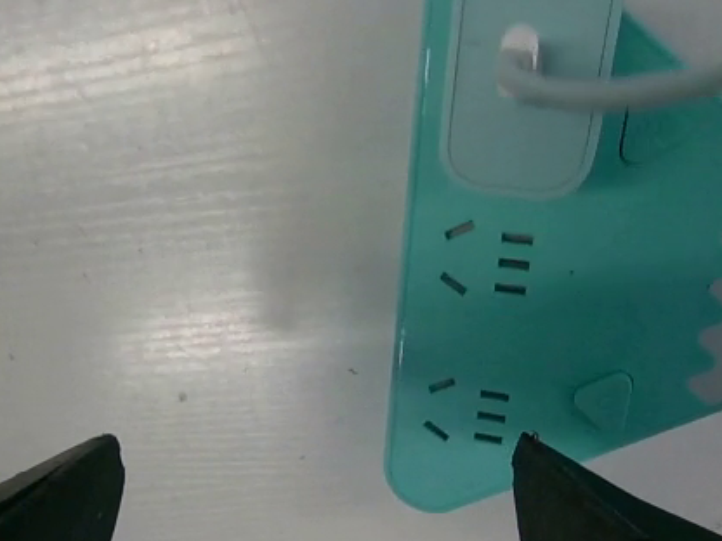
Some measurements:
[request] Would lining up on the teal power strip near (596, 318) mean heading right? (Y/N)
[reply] Y
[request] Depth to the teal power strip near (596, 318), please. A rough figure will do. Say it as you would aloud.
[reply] one hundred sixty-eight millimetres
